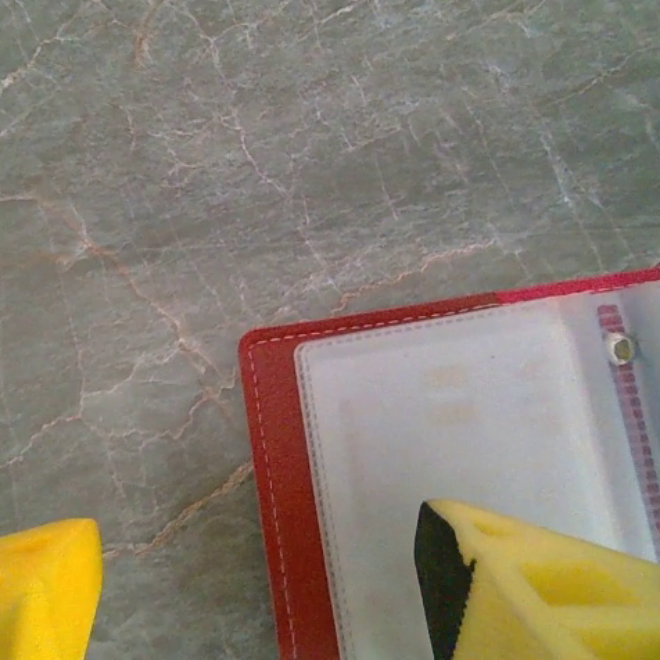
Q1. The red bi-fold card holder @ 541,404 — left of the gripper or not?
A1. Nope

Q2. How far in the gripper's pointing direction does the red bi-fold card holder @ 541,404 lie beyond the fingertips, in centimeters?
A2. 3.0 cm along the approach axis.

